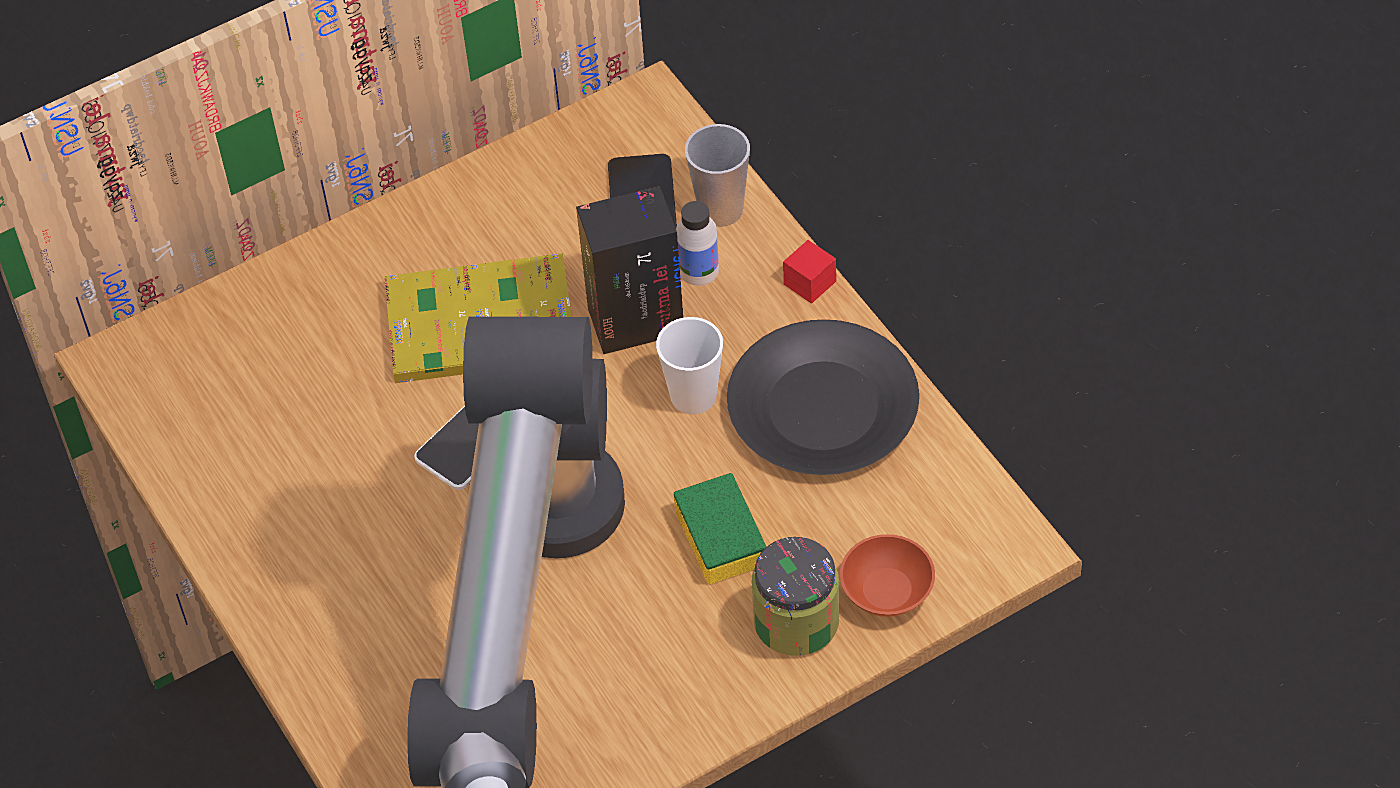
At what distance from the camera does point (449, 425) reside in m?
3.18

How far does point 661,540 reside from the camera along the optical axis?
3095 mm

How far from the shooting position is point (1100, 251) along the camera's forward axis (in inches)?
169.52

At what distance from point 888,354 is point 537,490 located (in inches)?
21.17

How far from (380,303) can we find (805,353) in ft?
1.54

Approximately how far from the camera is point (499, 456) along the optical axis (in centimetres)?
280.2

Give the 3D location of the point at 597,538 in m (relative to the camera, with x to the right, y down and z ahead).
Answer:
(-0.104, 0.147, 3.078)

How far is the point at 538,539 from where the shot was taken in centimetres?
283.0

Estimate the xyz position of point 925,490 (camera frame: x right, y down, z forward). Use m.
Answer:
(0.232, 0.099, 3.117)

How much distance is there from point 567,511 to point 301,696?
1.062 ft

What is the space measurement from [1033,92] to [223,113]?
1.60 m

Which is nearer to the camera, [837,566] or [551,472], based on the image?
[551,472]

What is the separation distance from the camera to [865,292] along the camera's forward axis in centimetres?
428.0

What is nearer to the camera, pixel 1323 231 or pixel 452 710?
pixel 452 710

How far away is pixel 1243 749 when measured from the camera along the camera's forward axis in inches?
150.53

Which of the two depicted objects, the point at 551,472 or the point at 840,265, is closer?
the point at 551,472

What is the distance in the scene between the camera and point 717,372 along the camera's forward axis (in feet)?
10.31

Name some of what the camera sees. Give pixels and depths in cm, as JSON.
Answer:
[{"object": "cup", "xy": [719, 170], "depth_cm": 333.5}, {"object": "book", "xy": [458, 295], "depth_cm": 327.2}]
